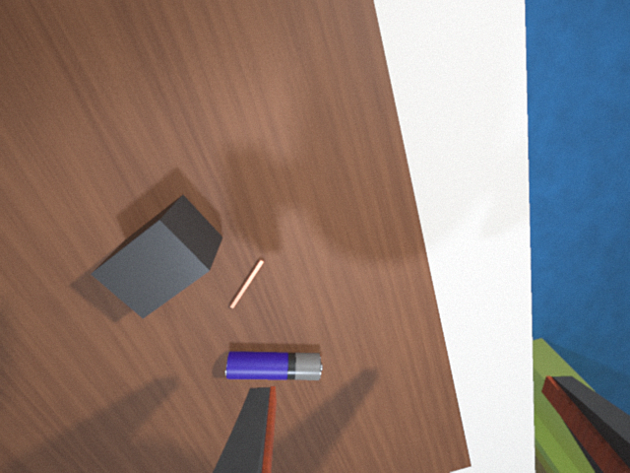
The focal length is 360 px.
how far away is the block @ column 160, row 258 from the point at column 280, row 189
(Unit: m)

Approximately 0.059 meters

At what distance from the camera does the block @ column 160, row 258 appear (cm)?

Approximately 14.0 centimeters

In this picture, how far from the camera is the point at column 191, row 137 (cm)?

Approximately 15.5 centimeters

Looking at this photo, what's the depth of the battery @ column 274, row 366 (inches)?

Approximately 7.5 inches

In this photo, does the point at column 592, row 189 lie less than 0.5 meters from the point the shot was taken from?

No

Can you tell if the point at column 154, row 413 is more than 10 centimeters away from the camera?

Yes

